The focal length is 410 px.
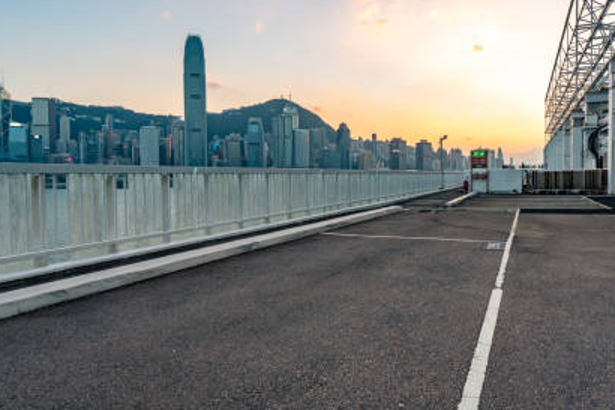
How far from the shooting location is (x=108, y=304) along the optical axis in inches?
193

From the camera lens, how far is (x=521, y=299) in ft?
14.1

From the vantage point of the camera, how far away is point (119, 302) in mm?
4944

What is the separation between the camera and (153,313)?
4.52m

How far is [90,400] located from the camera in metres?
2.84

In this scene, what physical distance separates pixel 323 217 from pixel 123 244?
5638 millimetres

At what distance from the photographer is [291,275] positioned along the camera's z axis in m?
5.86

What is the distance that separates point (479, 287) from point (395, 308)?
1.34 metres

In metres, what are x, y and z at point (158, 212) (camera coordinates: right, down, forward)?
(-2.48, 0.11, 7.48)

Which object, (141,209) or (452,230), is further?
(452,230)

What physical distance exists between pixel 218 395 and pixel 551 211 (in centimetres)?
1540

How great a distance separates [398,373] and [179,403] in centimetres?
142

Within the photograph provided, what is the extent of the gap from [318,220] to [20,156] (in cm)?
8807

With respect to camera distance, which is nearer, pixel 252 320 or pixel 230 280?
pixel 252 320

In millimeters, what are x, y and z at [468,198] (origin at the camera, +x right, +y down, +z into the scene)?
(9477, -350, 22822)

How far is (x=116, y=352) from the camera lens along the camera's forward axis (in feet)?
11.7

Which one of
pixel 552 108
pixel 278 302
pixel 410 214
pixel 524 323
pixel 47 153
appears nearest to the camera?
pixel 524 323

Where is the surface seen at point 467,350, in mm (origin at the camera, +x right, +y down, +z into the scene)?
(1270, 1147, 3131)

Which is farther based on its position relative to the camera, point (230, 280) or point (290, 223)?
point (290, 223)

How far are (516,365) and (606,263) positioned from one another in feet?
14.1

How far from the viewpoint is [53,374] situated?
3241mm

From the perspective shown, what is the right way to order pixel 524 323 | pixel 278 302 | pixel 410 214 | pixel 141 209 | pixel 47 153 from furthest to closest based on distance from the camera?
pixel 47 153, pixel 410 214, pixel 141 209, pixel 278 302, pixel 524 323

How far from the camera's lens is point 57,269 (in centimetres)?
589
